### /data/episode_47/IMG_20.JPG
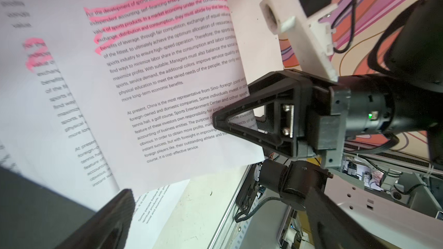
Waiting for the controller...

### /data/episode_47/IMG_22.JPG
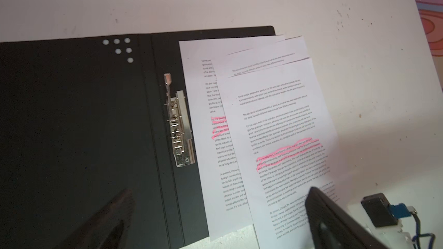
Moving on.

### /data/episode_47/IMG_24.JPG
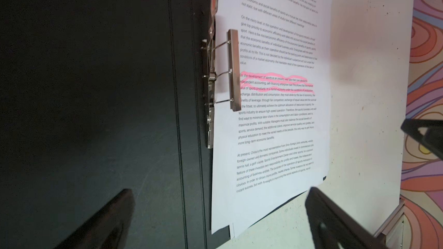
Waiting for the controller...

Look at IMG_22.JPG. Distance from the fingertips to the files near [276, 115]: 25.7 centimetres.
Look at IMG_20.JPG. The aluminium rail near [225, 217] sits 31.2 centimetres from the gripper's fingertips.
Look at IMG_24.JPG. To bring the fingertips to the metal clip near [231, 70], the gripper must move 1.7 centimetres right, 4.0 centimetres up and 9.6 centimetres forward.
